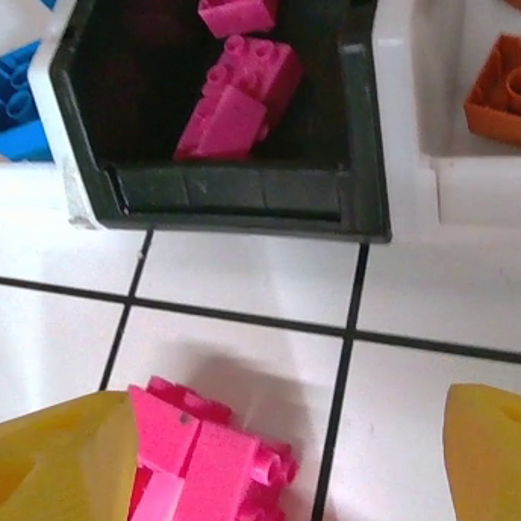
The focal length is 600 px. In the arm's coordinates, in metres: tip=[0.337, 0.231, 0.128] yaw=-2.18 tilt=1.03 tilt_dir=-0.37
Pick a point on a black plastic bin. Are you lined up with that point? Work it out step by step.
Black plastic bin: at (244, 202)
Going straight down, the gripper lands at: (427, 480)
Offset right in the picture ~ -0.044 m
Offset up in the picture ~ 0.089 m
Picture right, in the arm's axes = (cos(yaw), sin(yaw)) = (cos(-2.18), sin(-2.18)) = (-0.572, -0.820)
Picture up, in the arm's axes = (-sin(yaw), cos(yaw)) = (0.820, -0.572)
Move = offset right * picture right + offset up * picture up = -0.044 * (-0.572, -0.820) + 0.089 * (0.820, -0.572) = (0.098, -0.015) m
New position = tip + move = (0.337, 0.231) + (0.098, -0.015) = (0.435, 0.216) m
Length of the move = sqrt(0.098**2 + (-0.015)**2) = 0.099 m
Lined up (within 0.02 m)? 0.099 >= 0.02, so no
